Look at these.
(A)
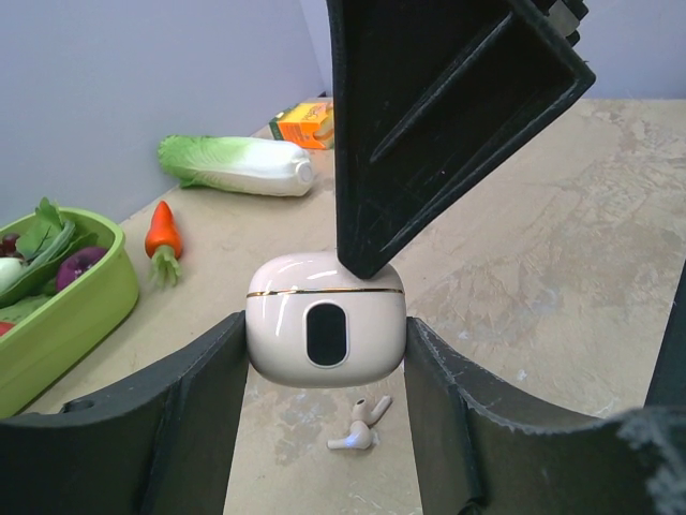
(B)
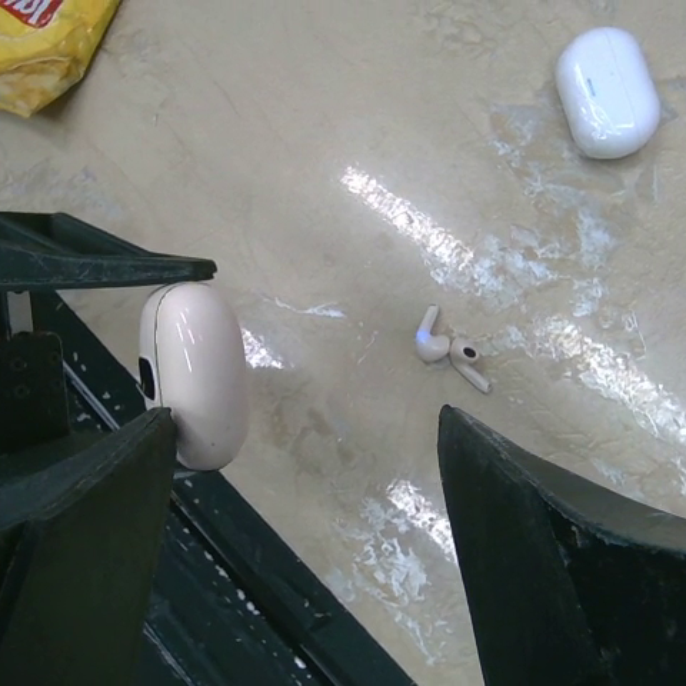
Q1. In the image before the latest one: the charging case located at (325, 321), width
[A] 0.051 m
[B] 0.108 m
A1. A

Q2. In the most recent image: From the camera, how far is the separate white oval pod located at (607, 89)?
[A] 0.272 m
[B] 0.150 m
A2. A

